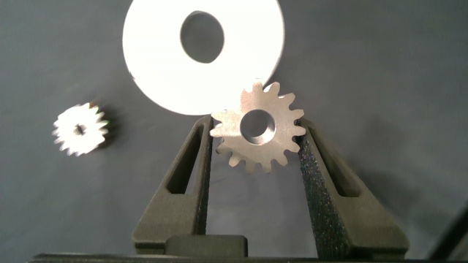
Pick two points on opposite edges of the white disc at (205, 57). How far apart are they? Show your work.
Physical size ≈ 14.3 cm
Opposite edges: (125, 57), (279, 57)
Size in the image = 279 - 125 = 154 px
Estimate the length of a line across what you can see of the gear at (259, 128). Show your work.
Physical size ≈ 3.4 cm
Opposite edges: (240, 103), (286, 163)
Size in the image = √((286 - 240)² + (163 - 103)²) = 76 px
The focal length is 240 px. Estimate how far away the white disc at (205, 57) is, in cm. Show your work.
Distance = focal length · physical size / size in the image = 240 · 14.3 / 154 = 22.3 cm
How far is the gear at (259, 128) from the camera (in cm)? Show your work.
Distance = focal length · physical size / size in the image = 240 · 3.4 / 76 = 10.7 cm
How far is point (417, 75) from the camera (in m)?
0.213
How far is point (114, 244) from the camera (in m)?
0.233
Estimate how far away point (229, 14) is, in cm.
21.3
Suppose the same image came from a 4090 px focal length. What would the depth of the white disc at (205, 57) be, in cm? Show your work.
Distance = focal length · physical size / size in the image = 4090 · 14.3 / 154 = 379.8 cm
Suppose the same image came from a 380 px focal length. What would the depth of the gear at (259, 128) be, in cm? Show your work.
Distance = focal length · physical size / size in the image = 380 · 3.4 / 76 = 17.0 cm
